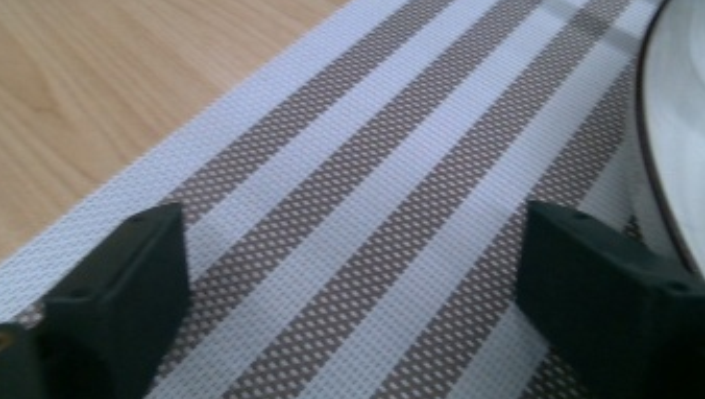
Estimate how far from the lens the spot at pixel (482, 241) is.
Around 0.113 m
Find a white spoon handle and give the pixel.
I can't tell, because I don't see any white spoon handle.
Can you see a striped placemat?
Yes
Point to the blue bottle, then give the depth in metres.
I can't see the blue bottle here.
